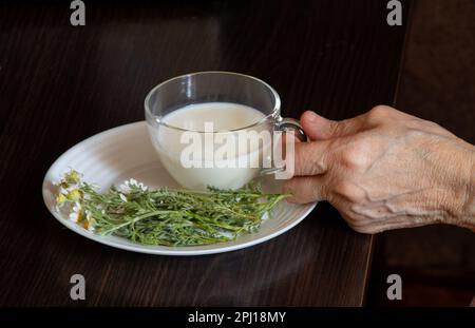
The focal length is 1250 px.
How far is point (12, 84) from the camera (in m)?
1.031
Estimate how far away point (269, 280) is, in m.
0.824
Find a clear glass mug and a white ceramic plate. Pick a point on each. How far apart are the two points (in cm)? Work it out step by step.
Clear glass mug: pixel (221, 95), depth ~ 93.4 cm
White ceramic plate: pixel (149, 170), depth ~ 93.4 cm
Gap across the image ~ 7.7 cm
Depth gap = 93.4 - 93.4 = 0.0 cm
Distance = sqrt(gap across the image**2 + depth gap**2) = sqrt(7.7**2 + 0.0**2) = 7.7 cm
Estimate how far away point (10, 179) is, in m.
0.922
